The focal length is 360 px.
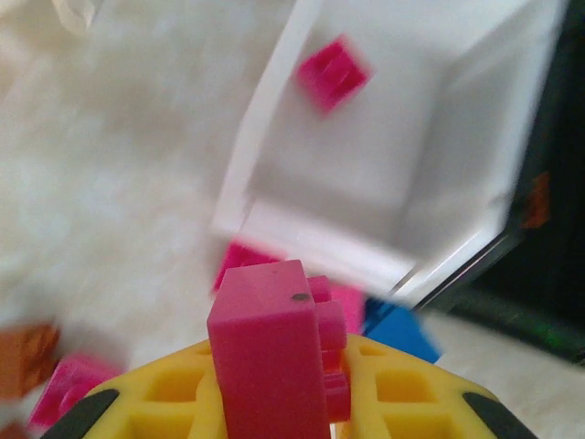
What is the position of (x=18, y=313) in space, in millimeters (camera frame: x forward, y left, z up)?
(193, 145, -49)

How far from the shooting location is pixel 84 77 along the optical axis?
8.25 inches

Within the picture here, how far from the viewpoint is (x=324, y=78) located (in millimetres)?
210

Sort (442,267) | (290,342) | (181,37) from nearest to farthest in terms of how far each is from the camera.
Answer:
(290,342)
(442,267)
(181,37)

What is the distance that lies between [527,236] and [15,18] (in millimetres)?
352

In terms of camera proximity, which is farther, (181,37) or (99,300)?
(181,37)

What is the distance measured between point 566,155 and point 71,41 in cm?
34.0

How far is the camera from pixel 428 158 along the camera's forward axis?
0.235 meters

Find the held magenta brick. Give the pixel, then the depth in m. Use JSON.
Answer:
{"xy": [270, 352], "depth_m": 0.065}

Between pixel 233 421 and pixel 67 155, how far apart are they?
19.5 centimetres

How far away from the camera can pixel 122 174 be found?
8.21 inches

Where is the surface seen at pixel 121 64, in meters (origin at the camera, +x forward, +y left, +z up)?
(0.214, 0.099, 0.095)

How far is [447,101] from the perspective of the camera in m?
0.236

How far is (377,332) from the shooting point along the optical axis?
0.637 ft

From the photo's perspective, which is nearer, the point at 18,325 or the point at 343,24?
the point at 18,325

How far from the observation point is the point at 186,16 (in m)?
0.223

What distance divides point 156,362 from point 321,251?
0.411ft

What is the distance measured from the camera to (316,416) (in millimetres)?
67
